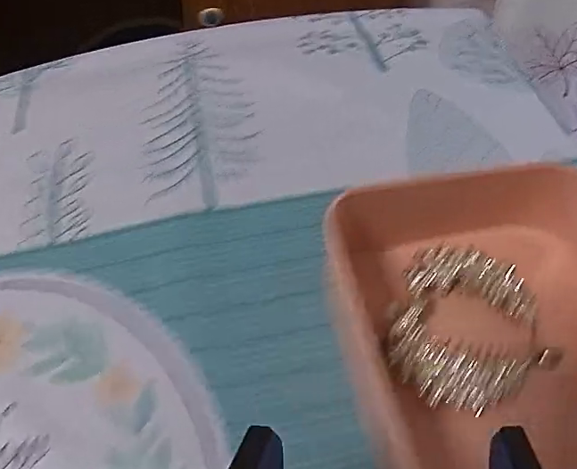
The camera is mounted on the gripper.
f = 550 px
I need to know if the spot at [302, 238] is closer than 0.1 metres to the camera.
No.
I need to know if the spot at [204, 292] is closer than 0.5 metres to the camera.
Yes.
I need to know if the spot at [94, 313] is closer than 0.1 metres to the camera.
No.
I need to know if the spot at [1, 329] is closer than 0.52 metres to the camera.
Yes.
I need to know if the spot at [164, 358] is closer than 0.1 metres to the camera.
No.
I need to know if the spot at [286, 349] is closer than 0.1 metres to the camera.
No.
